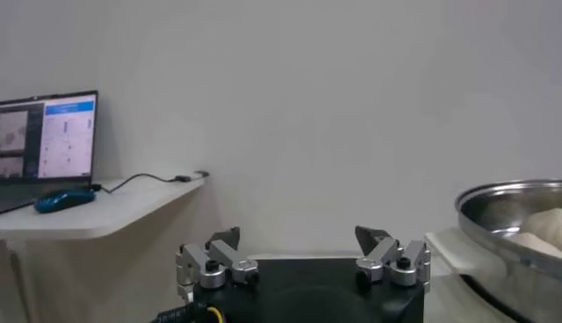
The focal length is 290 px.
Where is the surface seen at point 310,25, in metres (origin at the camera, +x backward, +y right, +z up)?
(-0.637, 0.059, 0.306)

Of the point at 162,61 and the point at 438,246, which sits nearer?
the point at 438,246

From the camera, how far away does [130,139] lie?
0.783 metres

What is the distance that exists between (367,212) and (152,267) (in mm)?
619

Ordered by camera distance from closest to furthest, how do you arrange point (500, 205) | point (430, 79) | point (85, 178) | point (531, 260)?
point (531, 260) → point (500, 205) → point (430, 79) → point (85, 178)

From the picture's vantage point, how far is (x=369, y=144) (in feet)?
2.127

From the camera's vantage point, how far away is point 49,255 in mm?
893

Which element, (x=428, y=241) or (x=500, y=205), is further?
(x=500, y=205)

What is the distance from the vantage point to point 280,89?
674mm

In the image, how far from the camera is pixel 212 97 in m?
0.714

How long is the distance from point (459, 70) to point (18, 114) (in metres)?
1.135

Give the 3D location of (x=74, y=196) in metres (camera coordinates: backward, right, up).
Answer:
(-0.536, -0.393, -0.060)

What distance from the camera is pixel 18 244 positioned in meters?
0.919

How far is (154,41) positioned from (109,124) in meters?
0.261

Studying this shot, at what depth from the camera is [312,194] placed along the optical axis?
695mm

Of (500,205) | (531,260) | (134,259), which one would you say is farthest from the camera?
(134,259)

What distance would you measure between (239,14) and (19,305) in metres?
0.917

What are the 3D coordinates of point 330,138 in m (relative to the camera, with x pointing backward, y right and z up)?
(-0.665, 0.108, 0.060)

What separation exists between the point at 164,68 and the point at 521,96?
31.51 inches

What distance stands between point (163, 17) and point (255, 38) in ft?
0.812

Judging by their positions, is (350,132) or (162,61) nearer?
(350,132)

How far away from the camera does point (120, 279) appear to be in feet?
2.791

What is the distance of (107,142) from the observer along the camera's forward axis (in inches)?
31.46
